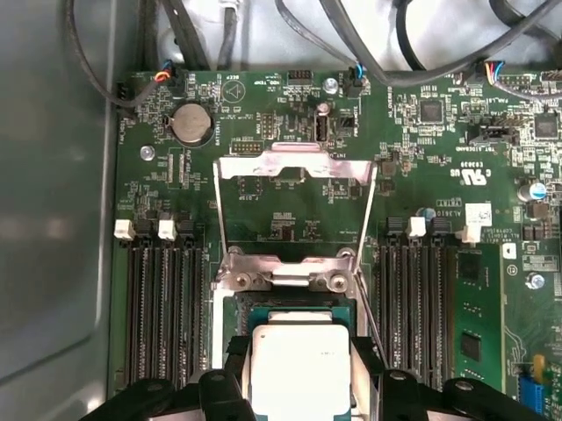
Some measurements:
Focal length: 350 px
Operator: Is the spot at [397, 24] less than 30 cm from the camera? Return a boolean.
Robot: True
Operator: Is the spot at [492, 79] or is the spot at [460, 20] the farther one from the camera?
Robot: spot at [460, 20]
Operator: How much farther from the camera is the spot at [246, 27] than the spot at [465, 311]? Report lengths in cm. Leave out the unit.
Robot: 4.4
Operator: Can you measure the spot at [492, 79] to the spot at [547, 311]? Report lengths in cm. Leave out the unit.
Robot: 11.6
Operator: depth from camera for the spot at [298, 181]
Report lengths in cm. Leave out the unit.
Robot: 17.7
